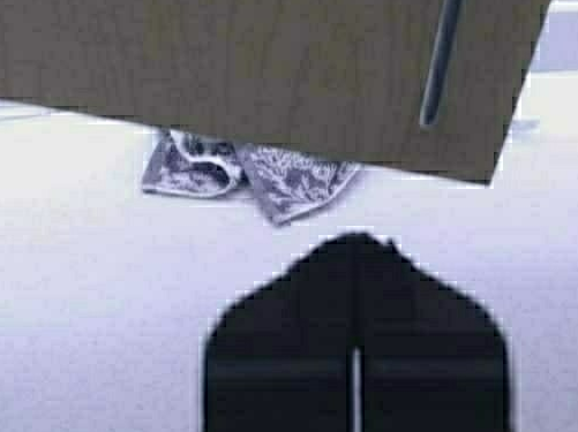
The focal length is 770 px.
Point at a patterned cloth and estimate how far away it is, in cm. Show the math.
Position in the image: (291, 184)
Opposite edges: (149, 161), (334, 197)
Size in the image = √((334 - 149)² + (197 - 161)²) = 188 px
Actual size ≈ 17.6 cm
Distance from the camera = focal length × actual size / size in the image = 770 × 17.6 / 188 = 72.1 cm
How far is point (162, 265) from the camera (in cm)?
67.1
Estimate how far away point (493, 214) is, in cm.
75.9
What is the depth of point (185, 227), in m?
0.70
